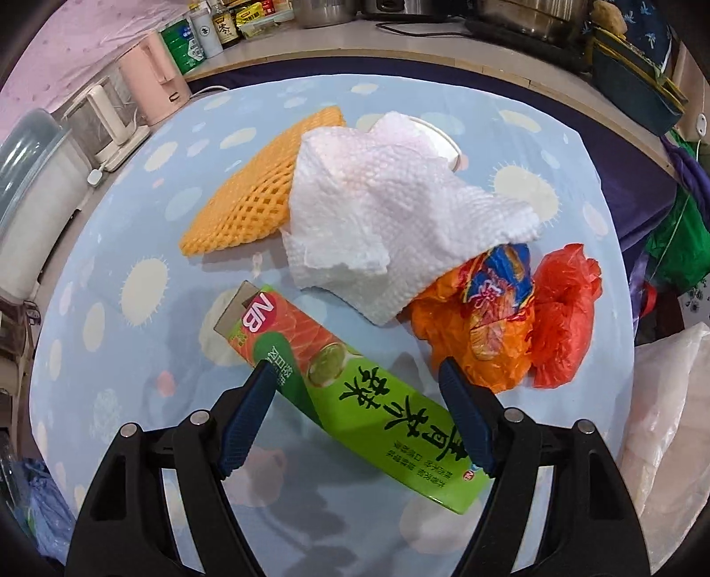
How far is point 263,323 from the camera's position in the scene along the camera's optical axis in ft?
0.423

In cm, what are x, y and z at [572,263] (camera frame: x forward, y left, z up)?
(10.9, -11.4, 1.3)

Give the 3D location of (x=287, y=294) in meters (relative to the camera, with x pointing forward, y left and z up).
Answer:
(0.169, 0.043, -0.004)

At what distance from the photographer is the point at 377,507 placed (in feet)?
0.365

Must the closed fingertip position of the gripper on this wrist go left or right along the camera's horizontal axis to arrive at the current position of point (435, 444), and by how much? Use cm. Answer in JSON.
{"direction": "right", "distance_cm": 3.3}

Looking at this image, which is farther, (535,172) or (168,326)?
(535,172)

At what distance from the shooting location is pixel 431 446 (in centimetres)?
9.6

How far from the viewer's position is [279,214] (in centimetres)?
13.0

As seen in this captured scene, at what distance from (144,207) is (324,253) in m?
0.269

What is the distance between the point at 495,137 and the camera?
0.217 meters

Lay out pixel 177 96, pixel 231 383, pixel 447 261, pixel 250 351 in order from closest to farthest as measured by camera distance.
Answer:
pixel 447 261
pixel 250 351
pixel 231 383
pixel 177 96

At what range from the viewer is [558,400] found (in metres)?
0.124

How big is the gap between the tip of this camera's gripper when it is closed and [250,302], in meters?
0.061

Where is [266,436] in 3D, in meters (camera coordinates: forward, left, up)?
(0.133, 0.051, -0.084)

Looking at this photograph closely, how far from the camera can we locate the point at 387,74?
13.17 inches

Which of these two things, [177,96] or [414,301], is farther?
[177,96]

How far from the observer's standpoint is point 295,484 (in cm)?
12.0

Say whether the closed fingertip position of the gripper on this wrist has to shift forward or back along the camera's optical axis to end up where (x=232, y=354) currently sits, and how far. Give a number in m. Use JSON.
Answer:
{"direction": "forward", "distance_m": 0.025}

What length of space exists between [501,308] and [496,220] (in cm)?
3.8

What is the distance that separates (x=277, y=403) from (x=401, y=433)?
76 millimetres

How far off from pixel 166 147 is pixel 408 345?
42.3 centimetres

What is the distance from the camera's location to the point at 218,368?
152 mm

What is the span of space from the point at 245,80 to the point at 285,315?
61.1 cm

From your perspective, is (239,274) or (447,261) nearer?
(447,261)

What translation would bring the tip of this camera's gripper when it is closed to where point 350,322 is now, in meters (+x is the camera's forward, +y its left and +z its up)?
(0.027, 0.003, 0.015)

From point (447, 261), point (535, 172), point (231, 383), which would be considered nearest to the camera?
point (447, 261)

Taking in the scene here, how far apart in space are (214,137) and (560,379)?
1.350 feet
